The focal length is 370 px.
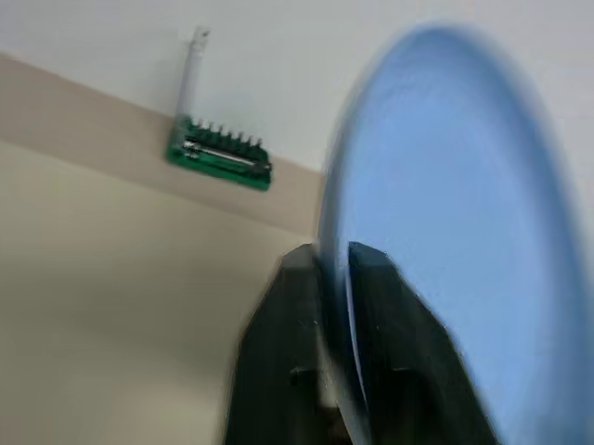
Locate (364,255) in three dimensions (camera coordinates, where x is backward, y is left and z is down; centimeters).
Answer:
(-8.1, -1.5, 0.7)

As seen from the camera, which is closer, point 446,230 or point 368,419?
point 368,419

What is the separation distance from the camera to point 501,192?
19.2cm

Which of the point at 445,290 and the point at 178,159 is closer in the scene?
the point at 445,290

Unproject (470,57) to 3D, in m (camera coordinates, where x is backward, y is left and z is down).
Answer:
(-0.165, -0.079, -0.076)

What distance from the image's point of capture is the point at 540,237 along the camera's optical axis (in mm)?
207

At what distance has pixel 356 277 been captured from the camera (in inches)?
3.07

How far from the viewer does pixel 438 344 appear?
6.4 centimetres

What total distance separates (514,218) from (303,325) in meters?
0.18

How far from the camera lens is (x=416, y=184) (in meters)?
0.14

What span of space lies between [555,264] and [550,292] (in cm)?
1.7

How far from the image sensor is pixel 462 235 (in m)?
0.16

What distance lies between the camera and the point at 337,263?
84 mm

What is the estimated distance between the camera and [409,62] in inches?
5.50

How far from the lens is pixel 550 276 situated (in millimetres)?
204

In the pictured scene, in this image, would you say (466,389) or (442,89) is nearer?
(466,389)

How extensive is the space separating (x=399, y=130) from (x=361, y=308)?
8.8 centimetres

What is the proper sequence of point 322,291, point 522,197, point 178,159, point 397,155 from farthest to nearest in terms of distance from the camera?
point 178,159 → point 522,197 → point 397,155 → point 322,291

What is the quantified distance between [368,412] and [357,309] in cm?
1.9

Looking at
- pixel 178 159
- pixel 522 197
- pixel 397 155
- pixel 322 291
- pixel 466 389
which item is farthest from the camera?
pixel 178 159

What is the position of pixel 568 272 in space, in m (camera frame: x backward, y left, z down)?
(-0.205, -0.153, 0.027)

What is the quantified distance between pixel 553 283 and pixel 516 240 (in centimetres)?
3.6

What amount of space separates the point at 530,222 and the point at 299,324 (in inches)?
7.57
